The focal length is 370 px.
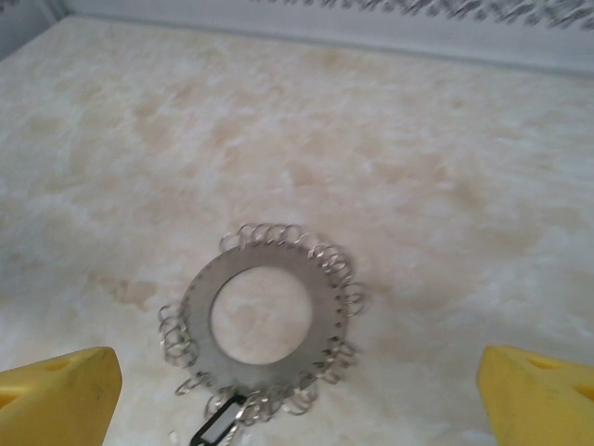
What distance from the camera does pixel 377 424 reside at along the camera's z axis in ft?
0.813

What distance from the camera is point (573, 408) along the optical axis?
0.206 feet

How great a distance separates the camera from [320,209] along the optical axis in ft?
1.183

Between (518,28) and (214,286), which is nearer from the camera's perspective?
(214,286)

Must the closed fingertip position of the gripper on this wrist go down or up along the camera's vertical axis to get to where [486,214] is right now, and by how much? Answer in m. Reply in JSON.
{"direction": "up", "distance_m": 0.047}

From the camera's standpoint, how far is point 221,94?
0.492 meters

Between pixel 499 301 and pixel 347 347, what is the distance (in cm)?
12.7

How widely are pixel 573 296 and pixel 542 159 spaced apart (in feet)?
0.500

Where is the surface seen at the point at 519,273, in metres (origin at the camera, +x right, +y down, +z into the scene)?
(0.184, 0.039, 0.300)

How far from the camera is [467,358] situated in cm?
26.6

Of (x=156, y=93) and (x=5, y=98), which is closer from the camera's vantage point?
(x=156, y=93)

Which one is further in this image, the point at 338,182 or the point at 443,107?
the point at 443,107

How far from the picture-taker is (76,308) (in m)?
0.324

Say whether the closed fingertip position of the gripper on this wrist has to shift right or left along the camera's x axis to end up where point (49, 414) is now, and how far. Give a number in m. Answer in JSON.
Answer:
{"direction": "left", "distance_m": 0.048}

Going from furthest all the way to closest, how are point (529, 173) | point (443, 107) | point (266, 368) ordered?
point (443, 107) > point (529, 173) > point (266, 368)

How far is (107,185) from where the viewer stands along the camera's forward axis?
1.356ft

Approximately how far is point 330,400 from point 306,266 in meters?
0.111

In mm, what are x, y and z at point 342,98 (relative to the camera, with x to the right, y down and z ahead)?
(58, -162, 458)

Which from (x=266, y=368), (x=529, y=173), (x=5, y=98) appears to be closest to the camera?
(x=266, y=368)

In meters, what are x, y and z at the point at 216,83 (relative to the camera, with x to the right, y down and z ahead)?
(-0.112, -0.201, 0.508)

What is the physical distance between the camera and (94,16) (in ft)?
2.289

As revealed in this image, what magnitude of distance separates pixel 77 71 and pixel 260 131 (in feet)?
1.176

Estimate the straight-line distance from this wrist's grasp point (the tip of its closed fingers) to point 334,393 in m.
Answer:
0.191

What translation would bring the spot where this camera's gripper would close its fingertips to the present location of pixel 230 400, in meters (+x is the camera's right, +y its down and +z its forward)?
(-0.047, 0.086, 0.161)

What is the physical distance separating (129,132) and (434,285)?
1.326 ft

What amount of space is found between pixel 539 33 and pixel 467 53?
3.22 inches

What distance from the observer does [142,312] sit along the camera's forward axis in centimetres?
31.6
